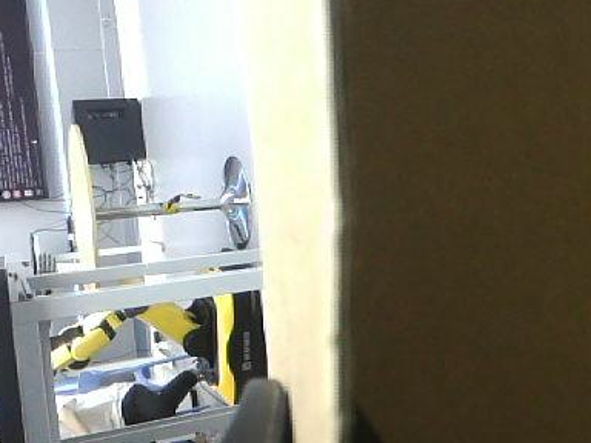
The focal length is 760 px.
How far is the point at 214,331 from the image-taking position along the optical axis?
3.478 m

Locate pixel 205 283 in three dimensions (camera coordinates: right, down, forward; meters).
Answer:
(-0.196, 0.136, 1.648)

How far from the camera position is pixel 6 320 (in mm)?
1518

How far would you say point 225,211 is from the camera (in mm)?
3641

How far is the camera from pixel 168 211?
11.273ft

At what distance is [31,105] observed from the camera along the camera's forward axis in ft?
18.137

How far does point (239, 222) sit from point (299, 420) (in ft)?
11.297

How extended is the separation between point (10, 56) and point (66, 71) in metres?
0.394

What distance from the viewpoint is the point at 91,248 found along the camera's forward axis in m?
3.241

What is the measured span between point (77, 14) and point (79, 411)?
10.624 ft

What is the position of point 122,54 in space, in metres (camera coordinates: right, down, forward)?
(-1.294, -1.250, 5.720)

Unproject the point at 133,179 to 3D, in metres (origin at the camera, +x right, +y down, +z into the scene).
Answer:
(-1.192, -0.311, 5.589)

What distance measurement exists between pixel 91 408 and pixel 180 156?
1597 mm

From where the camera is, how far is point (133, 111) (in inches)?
221.05

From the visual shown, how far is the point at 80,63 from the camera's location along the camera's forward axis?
5.640m

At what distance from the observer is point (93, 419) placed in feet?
11.623
